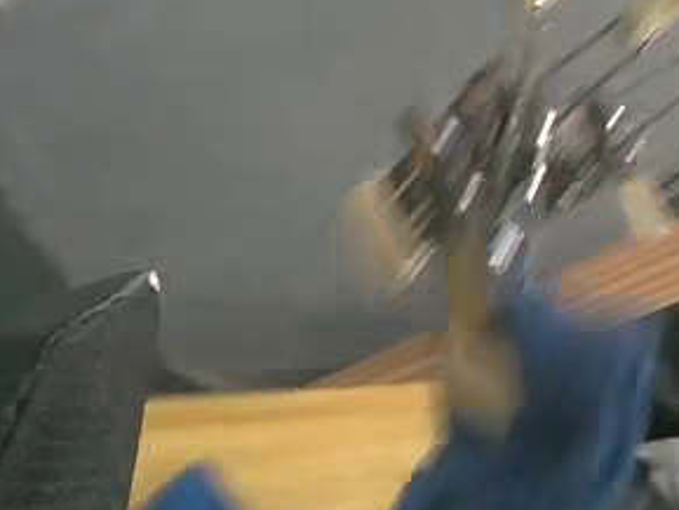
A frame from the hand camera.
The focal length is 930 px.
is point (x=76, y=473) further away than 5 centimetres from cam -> yes
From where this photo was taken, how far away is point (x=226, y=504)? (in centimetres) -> That's 38.7 centimetres.
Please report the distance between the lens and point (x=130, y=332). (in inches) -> Somewhere near 3.8 inches.
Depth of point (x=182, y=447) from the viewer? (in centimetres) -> Roughly 38.5 centimetres from the viewpoint.
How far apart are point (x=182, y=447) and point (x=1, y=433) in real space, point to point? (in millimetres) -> It comes to 326 millimetres.
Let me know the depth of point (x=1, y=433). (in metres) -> Maybe 0.069 metres.
